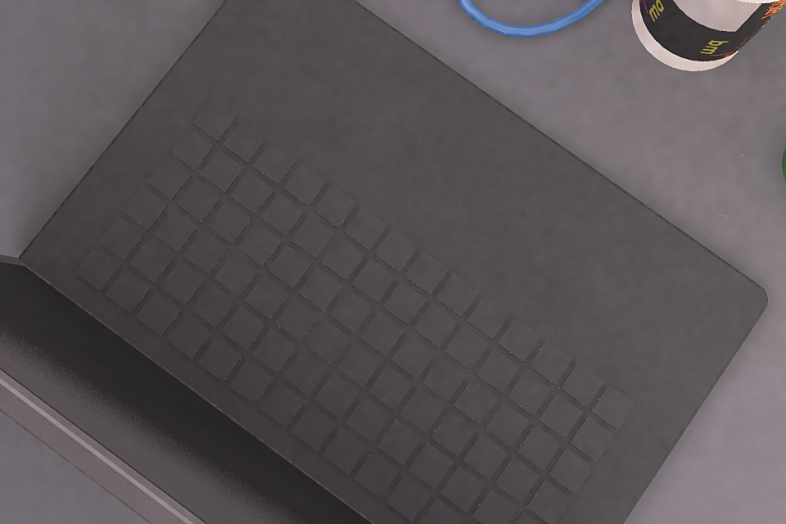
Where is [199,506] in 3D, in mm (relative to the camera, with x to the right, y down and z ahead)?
(-62, 78, 336)

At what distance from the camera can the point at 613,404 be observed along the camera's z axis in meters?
0.52

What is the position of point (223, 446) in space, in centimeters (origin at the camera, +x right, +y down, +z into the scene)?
(-7.1, 7.7, 43.9)

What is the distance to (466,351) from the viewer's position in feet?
1.71

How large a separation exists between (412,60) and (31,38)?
200 millimetres

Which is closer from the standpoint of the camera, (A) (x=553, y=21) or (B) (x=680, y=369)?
(B) (x=680, y=369)

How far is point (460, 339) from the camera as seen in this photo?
1.712 feet

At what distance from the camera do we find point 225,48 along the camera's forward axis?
1.779ft

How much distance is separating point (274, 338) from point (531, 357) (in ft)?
0.42

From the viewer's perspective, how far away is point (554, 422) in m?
0.52

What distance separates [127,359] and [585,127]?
10.37 inches

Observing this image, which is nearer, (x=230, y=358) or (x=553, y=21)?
(x=230, y=358)

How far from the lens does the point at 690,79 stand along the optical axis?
562 millimetres

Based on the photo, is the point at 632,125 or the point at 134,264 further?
the point at 632,125

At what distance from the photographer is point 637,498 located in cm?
51.4

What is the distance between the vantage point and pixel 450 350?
0.52 meters

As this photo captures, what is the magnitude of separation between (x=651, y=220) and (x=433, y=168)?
0.11 m
